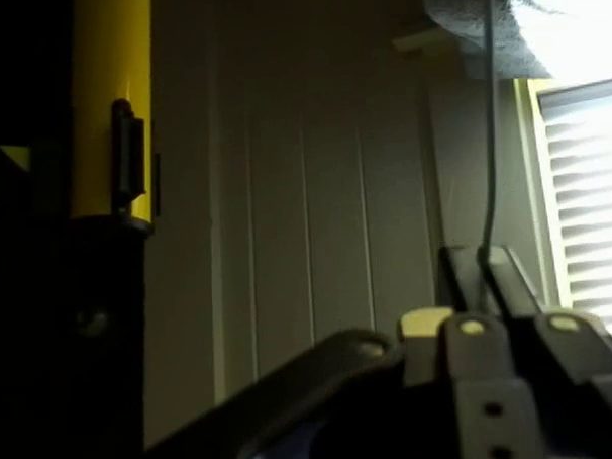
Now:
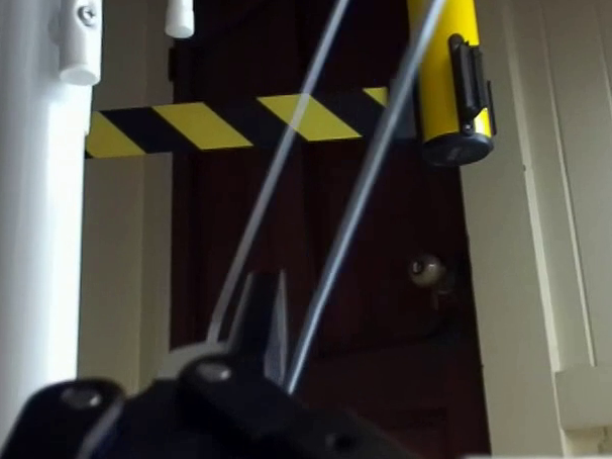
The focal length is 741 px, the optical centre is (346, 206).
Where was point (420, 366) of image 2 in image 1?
[75, 426]
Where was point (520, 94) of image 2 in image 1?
[216, 146]
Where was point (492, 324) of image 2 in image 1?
[159, 384]
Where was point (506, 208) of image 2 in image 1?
[188, 261]
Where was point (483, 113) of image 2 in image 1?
[143, 196]
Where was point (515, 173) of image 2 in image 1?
[202, 228]
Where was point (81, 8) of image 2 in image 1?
out of view
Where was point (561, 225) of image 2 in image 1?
[241, 286]
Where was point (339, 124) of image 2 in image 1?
out of view
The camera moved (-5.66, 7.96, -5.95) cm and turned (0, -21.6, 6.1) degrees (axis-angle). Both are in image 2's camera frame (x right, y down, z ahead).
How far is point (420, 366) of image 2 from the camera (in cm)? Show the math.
Match in image 1: (75, 426)
Lens distortion: small
Without the rotation = (75, 426) rotated by (0, 21.6, -6.1) degrees = (388, 425)
Disparity in y = 425 − 366 = 59 px
Pixels from centre = 425 − 206 = 219 px
Depth = (focal length × move down − pixels from centre × move ahead) ÷ disparity = (741 × 7.96 − 219 × (-5.95)) ÷ 59 = (5898.36 − (-1303.05)) ÷ 59 = 7201.41 ÷ 59 = 122.1 cm
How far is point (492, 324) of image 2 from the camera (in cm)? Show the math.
Match in image 1: (159, 384)
Lens distortion: small
Without the rotation = (159, 384) rotated by (0, 21.6, -6.1) degrees = (462, 385)
Disparity in y = 385 − 324 = 61 px
Pixels from centre = 385 − 206 = 179 px
Depth = (focal length × move down − pixels from centre × move ahead) ÷ disparity = (741 × 7.96 − 179 × (-5.95)) ÷ 61 = (5898.36 − (-1065.05)) ÷ 61 = 6963.41 ÷ 61 = 114.2 cm
